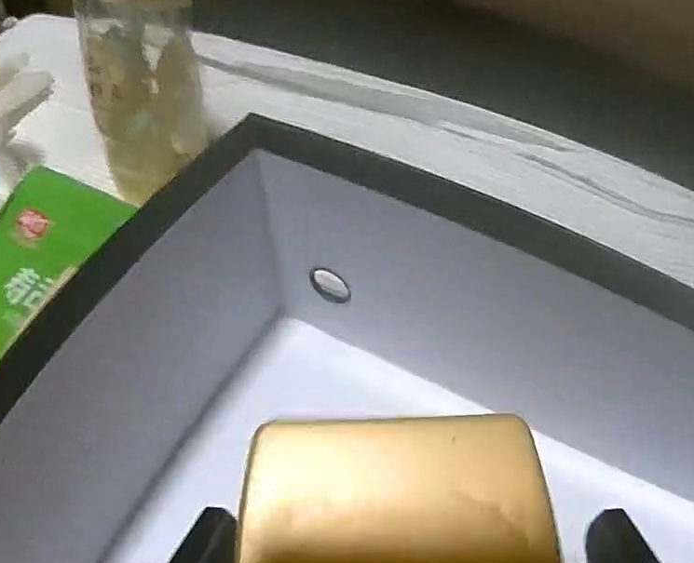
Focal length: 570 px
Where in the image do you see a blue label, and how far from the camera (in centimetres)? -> not visible
Taking depth into account, what's the distance between the spot at pixel (171,301) and the spot at pixel (540,373)? (Unit: centimetres) Leave out the unit. -> 14.3
Please determine how far apart the container at (278,224) and the spot at pixel (564,377) are. (Unit: centimetres) Leave out the unit. -> 12.9
